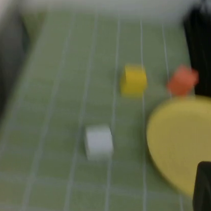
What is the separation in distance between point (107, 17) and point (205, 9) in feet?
0.750

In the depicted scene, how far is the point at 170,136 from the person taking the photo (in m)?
0.488

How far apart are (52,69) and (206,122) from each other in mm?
287

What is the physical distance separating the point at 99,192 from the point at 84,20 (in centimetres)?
43.1

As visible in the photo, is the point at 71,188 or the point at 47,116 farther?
the point at 47,116

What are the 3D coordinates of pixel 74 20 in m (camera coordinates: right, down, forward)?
(-0.070, -0.194, 0.697)

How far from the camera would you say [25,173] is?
40.5 cm

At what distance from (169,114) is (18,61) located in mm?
545

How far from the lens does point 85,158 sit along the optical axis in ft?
1.435

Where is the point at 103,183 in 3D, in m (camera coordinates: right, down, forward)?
(-0.002, 0.105, 0.415)

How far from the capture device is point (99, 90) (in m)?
0.543

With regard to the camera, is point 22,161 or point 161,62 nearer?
point 22,161

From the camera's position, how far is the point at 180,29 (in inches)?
29.61

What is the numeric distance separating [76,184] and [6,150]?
0.358 feet

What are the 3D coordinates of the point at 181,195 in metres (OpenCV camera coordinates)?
(0.104, 0.123, 0.425)

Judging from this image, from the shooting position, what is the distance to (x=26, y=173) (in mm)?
405

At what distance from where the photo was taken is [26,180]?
0.398m

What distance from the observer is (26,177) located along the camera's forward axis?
1.317 ft

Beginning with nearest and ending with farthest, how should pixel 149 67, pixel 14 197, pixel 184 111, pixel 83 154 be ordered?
pixel 14 197
pixel 83 154
pixel 184 111
pixel 149 67

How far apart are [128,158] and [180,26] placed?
434 millimetres

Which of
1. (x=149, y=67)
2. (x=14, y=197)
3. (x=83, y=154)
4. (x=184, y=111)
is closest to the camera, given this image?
(x=14, y=197)

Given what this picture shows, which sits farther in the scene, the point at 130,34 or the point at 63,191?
the point at 130,34

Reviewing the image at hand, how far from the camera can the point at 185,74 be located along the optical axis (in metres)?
0.555
